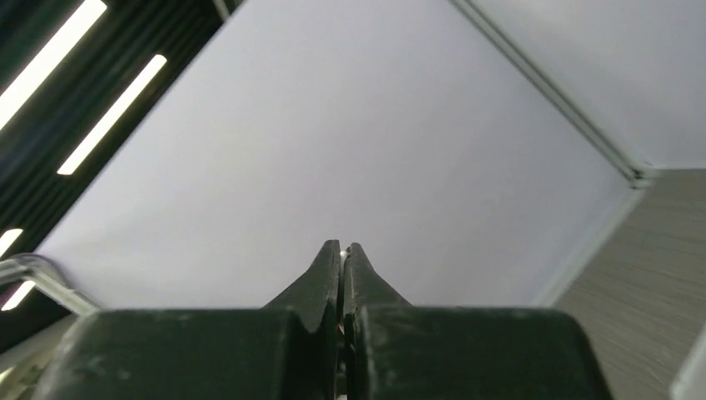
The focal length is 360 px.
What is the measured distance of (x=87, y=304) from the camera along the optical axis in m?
0.738

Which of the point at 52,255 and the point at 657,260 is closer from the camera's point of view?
the point at 657,260

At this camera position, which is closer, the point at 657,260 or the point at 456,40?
the point at 657,260

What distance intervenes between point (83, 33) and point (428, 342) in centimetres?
269.4

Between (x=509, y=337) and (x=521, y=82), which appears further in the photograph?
(x=521, y=82)

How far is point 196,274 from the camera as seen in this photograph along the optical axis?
0.785 meters

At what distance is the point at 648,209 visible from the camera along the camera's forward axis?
0.756 m

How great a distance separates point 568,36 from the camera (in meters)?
0.698

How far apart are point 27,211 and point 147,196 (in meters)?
2.657

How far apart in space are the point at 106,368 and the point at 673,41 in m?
0.808

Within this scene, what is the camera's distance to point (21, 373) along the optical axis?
116.75 inches

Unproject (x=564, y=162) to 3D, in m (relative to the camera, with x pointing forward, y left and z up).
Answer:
(0.873, -0.526, 0.104)

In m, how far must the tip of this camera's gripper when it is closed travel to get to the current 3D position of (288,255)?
0.678

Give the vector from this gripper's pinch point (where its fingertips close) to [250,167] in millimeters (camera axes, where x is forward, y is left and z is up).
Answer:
(629, 210, 99)

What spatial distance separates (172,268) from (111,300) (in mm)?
144

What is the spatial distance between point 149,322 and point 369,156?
0.788m

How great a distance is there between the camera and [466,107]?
0.829m

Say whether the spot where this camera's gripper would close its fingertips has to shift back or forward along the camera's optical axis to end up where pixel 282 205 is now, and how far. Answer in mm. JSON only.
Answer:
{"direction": "forward", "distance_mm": 646}

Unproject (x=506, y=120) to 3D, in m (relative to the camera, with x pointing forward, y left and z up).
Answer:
(0.845, -0.372, 0.198)

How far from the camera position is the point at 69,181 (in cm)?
278.4

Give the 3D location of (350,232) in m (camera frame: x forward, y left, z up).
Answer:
(0.820, -0.005, -0.062)

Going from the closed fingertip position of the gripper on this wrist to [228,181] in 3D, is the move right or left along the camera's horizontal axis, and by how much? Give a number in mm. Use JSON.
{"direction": "left", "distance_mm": 256}

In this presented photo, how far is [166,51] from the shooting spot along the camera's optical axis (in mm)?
2864

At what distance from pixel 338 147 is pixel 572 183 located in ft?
1.918

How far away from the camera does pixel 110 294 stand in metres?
0.765

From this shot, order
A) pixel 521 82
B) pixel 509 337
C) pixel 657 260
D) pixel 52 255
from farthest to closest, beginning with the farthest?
pixel 521 82 > pixel 52 255 > pixel 657 260 > pixel 509 337

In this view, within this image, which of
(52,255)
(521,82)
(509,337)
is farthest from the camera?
(521,82)
